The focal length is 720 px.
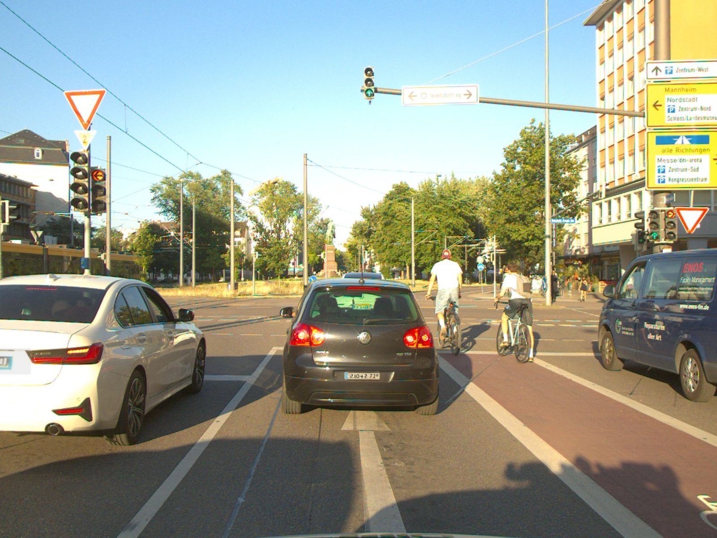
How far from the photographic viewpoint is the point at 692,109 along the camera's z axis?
1915cm

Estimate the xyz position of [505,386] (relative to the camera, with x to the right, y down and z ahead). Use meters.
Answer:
(2.05, 1.57, 10.11)

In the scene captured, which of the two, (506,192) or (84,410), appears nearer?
(84,410)

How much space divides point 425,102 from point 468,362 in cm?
931

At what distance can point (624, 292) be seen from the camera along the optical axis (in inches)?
472

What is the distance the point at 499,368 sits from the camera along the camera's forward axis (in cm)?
1215

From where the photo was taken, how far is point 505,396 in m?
9.32

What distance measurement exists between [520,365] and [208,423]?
6.66m

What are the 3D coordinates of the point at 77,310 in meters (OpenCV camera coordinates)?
(-2.42, 0.34, 6.22)

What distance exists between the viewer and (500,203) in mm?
62448

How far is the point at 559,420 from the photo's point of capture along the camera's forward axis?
25.6 ft

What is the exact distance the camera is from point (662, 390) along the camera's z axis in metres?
10.1

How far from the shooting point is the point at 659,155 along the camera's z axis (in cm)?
1920

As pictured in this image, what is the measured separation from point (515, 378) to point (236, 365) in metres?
4.46

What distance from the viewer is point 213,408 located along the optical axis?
8270 millimetres

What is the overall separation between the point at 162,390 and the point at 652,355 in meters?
7.19

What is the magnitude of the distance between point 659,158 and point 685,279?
10398 mm

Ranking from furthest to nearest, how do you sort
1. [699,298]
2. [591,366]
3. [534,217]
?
[534,217] → [591,366] → [699,298]

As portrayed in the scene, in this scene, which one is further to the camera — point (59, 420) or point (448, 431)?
point (448, 431)

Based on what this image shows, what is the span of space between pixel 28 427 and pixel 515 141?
58.6m

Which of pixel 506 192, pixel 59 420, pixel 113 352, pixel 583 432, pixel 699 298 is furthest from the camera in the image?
pixel 506 192

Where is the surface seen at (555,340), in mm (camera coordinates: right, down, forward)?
(4703, 1613, 17261)

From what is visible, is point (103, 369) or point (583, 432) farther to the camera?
point (583, 432)
